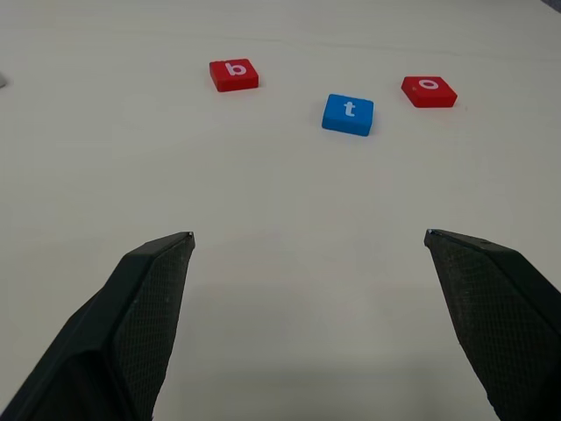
- viewer distance to the point at (x=519, y=320): 6.4 centimetres
- the point at (x=215, y=96) camera depth: 26.5 centimetres
- the point at (x=246, y=69) vs the point at (x=536, y=306) closest: the point at (x=536, y=306)
- closest between the point at (x=168, y=350) and the point at (x=237, y=82): the point at (x=168, y=350)
